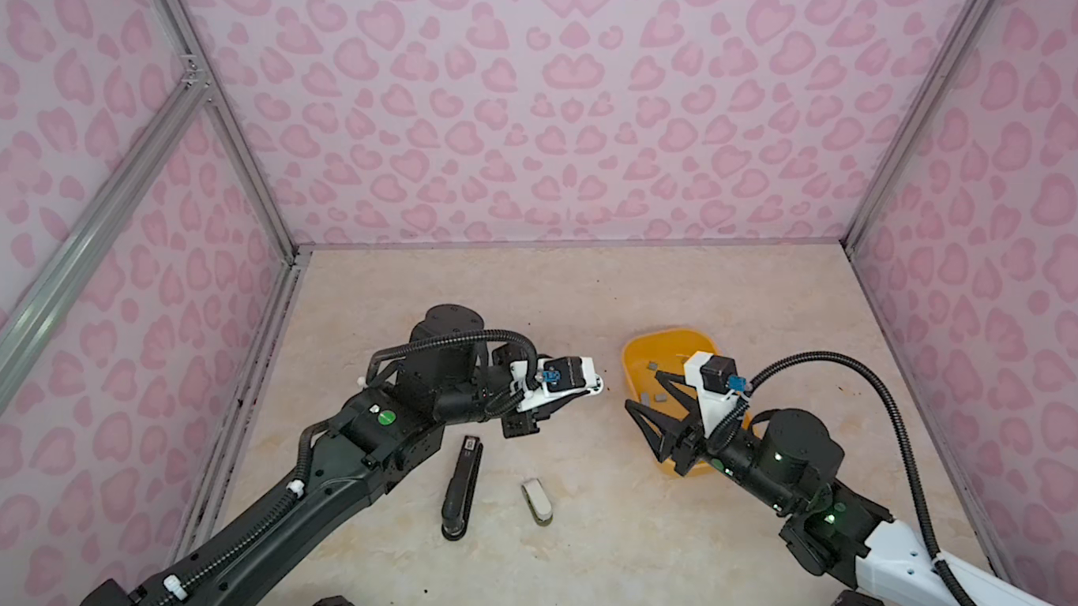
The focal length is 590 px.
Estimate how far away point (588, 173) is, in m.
1.143
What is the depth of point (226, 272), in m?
1.066
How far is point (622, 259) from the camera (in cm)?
121.4
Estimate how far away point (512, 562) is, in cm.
83.5
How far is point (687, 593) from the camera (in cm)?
81.1
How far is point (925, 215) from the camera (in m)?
1.053
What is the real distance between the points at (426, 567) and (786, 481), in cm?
51.2
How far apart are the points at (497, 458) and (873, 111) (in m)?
0.882
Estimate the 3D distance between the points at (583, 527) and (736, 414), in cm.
36.4
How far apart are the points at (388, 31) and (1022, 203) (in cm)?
97.3
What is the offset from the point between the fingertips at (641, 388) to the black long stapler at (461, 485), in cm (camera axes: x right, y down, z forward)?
-24.2, 16.3, 13.2
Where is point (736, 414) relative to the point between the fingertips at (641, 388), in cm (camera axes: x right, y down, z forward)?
7.6, 0.7, -12.5
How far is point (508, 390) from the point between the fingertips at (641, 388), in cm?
20.0
